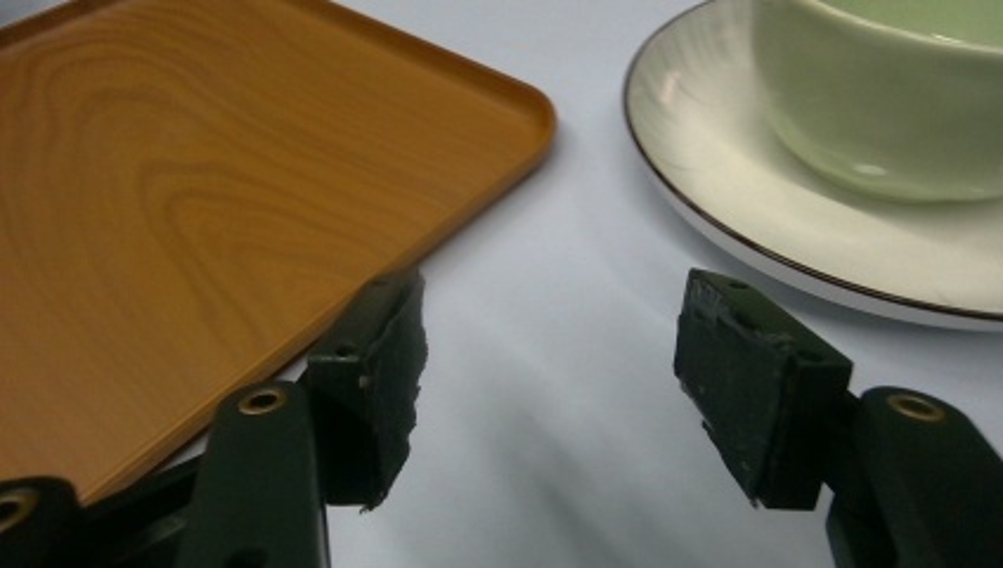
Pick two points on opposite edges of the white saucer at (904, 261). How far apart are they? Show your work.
Real size ~ 14.7 cm
Edge pixels: (642, 51), (994, 330)
Size in the image = sqrt((994 - 642)**2 + (330 - 51)**2) = 449 px
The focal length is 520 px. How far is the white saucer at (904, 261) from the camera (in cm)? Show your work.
Depth = focal length * real size / size in the image = 520 * 14.7 / 449 = 17.0 cm
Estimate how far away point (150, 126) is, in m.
0.27
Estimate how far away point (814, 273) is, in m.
0.14
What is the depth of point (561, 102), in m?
0.24
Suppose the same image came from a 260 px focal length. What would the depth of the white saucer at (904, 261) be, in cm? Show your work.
Depth = focal length * real size / size in the image = 260 * 14.7 / 449 = 8.5 cm
